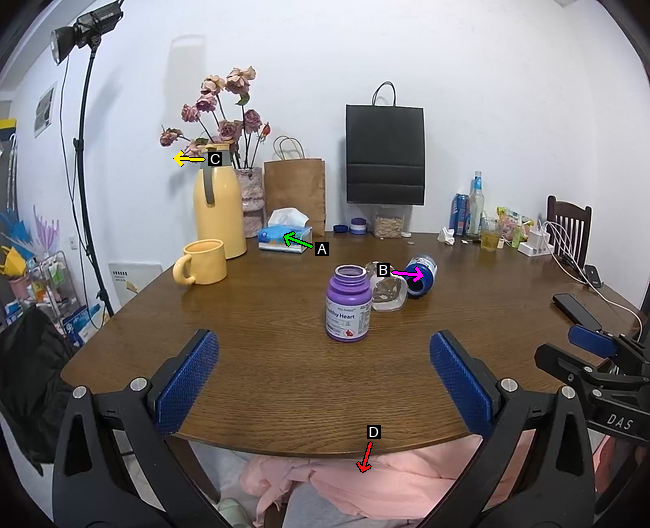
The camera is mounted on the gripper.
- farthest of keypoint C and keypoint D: keypoint C
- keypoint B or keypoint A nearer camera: keypoint B
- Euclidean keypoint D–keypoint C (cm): 109
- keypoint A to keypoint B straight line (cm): 38
